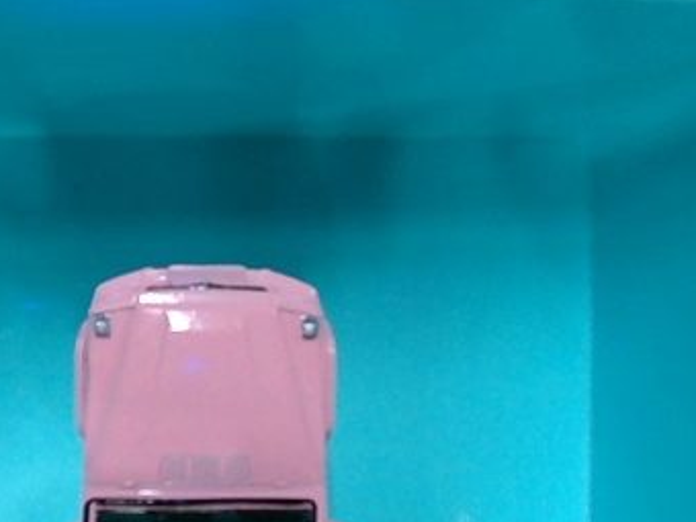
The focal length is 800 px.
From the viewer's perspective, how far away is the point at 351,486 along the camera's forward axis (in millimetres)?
232

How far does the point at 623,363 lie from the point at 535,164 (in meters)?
0.067

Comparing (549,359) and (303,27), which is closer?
(303,27)

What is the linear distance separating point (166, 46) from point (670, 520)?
19.0 cm

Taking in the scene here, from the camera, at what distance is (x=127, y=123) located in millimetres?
202

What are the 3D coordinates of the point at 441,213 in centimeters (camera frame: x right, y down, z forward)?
(2.7, -1.3, 24.3)

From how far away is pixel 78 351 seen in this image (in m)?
0.155

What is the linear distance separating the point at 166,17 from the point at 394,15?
0.132 ft

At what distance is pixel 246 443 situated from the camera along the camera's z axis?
15.3cm

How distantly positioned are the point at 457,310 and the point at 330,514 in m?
0.072

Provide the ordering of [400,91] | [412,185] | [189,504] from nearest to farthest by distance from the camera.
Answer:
[189,504] < [400,91] < [412,185]

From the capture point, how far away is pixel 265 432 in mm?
154

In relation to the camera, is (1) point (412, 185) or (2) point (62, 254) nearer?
(2) point (62, 254)

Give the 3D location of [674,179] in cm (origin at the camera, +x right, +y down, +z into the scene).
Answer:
(9.0, -2.2, 23.5)

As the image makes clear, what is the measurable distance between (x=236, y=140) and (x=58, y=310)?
6.7 cm

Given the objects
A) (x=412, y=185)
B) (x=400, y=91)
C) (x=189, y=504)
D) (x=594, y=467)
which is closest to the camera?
(x=189, y=504)

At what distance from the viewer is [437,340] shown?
0.242 meters

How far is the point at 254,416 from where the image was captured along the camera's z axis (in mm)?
155

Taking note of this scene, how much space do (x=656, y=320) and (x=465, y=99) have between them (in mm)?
91

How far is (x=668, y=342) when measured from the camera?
9.28 inches

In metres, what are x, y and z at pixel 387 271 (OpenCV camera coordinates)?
(0.011, 0.003, 0.237)

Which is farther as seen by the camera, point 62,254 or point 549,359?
point 549,359

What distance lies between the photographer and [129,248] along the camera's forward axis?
0.690 feet
